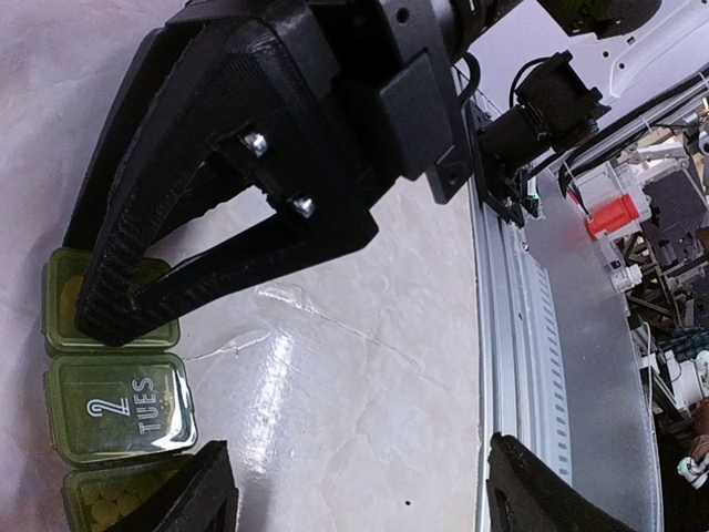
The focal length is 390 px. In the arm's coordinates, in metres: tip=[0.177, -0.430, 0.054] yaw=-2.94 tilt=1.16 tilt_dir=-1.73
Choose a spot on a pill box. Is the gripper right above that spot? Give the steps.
Pill box: pixel (116, 407)
Where the gripper would land: (273, 467)
Gap right in the picture ≈ -0.060 m
Gap up in the picture ≈ 0.008 m
Picture right, in the arm's axes = (cos(yaw), sin(yaw)) = (cos(-2.94), sin(-2.94)) = (-0.980, -0.200)
Picture up, in the arm's axes = (-sin(yaw), cos(yaw)) = (0.200, -0.980)
Move = gap right * picture right + gap up * picture up = -0.060 * (-0.980, -0.200) + 0.008 * (0.200, -0.980) = (0.060, 0.004) m
Target = tip + move = (0.177, -0.430) + (0.060, 0.004) = (0.237, -0.426) m
Length of the move = sqrt(0.060^2 + 0.004^2) = 0.060 m
Lined up (within 0.02 m)? 0.060 >= 0.02, so no
